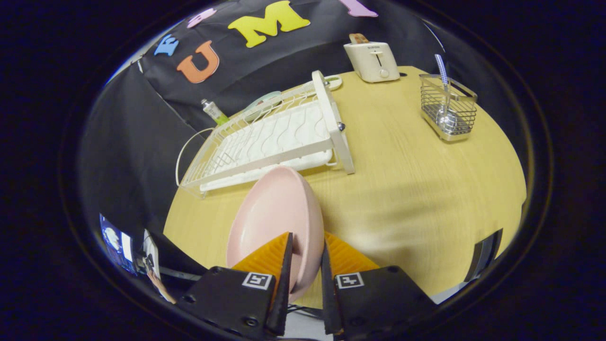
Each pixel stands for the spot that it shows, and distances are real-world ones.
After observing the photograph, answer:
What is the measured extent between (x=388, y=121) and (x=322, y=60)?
56.9cm

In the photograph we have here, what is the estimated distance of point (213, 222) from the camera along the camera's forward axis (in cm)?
28.6

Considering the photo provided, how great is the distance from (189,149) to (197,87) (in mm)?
485

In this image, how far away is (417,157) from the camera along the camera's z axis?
0.19 m

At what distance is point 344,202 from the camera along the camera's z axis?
198mm

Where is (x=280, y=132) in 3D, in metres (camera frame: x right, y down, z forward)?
(-0.063, -0.115, 0.351)

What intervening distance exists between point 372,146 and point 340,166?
2.92 inches

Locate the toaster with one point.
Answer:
(372,60)

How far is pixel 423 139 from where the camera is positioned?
0.20m

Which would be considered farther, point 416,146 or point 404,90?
point 404,90

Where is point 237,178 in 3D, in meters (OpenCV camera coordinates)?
(-0.142, 0.010, 0.287)

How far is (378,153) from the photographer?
228 millimetres

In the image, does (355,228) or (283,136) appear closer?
(355,228)

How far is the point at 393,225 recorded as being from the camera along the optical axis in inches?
5.95

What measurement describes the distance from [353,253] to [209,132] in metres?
1.14

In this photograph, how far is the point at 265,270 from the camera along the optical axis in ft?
0.25

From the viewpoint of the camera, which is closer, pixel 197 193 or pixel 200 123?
pixel 197 193

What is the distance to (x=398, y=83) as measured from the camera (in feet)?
1.10
